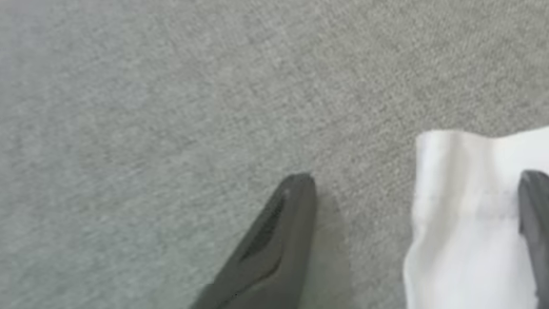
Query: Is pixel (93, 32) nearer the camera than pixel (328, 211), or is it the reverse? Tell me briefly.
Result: Going with pixel (328, 211).
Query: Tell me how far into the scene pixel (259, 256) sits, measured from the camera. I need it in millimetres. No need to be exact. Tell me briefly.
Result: 86 mm or so.
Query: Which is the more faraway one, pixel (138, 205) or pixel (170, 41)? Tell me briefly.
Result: Pixel (170, 41), I'd say.
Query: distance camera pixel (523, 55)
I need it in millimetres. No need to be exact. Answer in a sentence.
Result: Pixel (523, 55) sits about 106 mm away.
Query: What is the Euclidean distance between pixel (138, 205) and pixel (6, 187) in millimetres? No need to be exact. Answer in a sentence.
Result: I'd say 31 mm.
